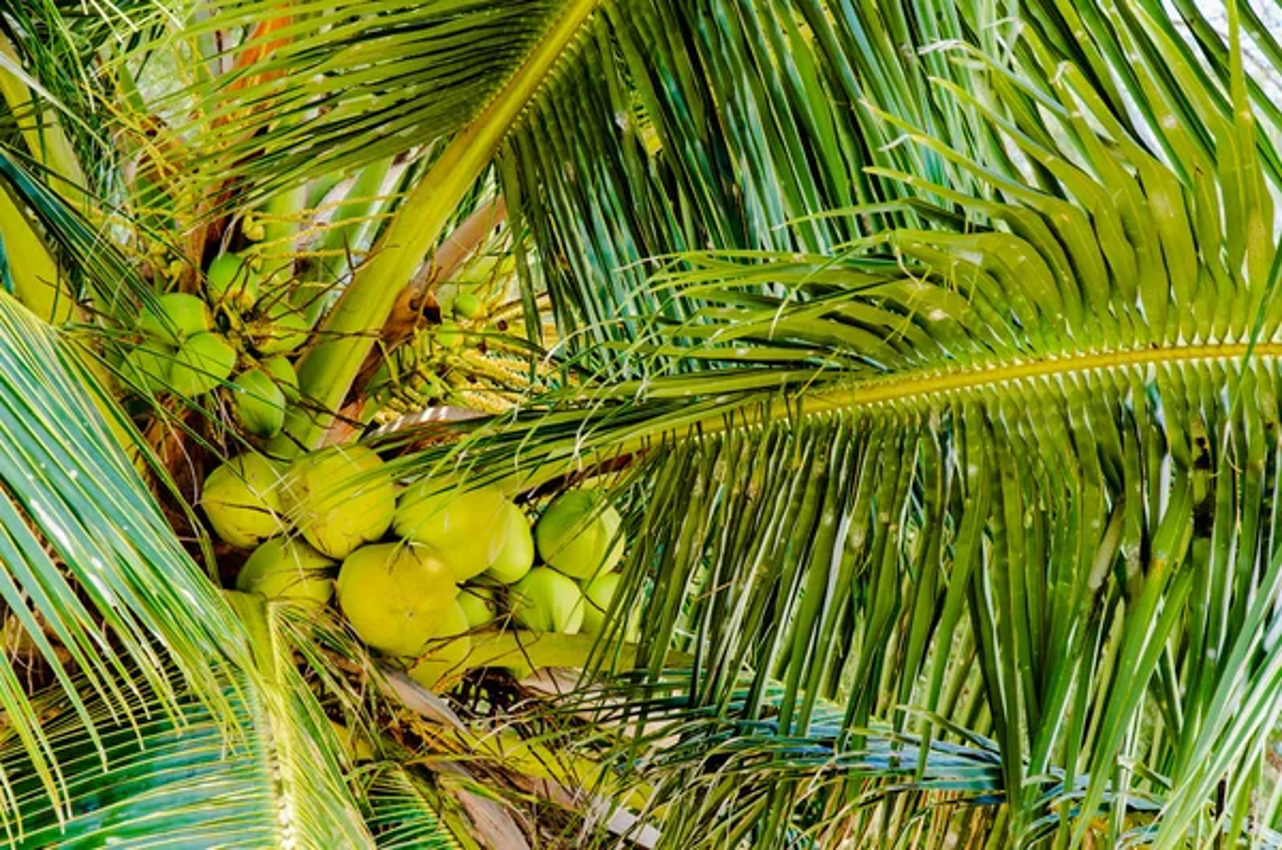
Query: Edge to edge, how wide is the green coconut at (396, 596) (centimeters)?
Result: 21.9 centimeters
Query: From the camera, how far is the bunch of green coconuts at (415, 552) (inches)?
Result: 135.9 inches
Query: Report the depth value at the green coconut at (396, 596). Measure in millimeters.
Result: 3434 millimeters
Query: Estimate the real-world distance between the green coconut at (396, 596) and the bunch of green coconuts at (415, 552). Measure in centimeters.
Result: 7.8 centimeters
